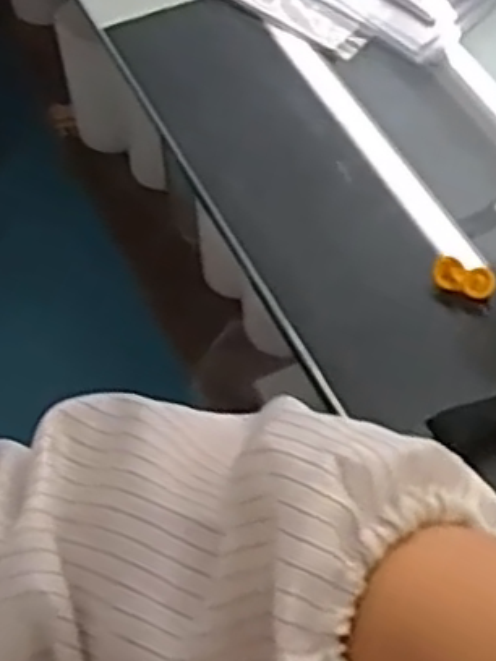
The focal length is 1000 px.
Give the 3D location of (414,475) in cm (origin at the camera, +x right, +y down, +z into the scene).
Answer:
(3.8, 3.3, 23.2)

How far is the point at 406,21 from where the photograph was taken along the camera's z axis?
2.248 feet

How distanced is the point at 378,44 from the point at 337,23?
35 millimetres

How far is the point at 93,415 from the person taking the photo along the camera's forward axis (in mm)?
300

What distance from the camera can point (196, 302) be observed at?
1.41 metres

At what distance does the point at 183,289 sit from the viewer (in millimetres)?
1404

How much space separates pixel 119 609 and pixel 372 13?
54.6 cm

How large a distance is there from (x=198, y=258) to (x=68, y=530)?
112.1 cm

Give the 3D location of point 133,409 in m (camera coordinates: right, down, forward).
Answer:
(-0.032, 0.022, 0.297)

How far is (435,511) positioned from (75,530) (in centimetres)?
9.6

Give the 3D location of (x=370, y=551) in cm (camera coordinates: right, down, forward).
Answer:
(2.7, 4.7, 22.0)

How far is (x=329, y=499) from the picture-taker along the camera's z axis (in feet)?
0.70

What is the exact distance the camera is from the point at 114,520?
0.875 feet

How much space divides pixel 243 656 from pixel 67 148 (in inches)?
53.12

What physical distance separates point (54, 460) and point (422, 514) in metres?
0.11

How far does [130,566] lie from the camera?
255mm

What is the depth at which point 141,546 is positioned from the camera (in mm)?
255

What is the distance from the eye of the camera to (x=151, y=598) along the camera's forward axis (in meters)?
0.24
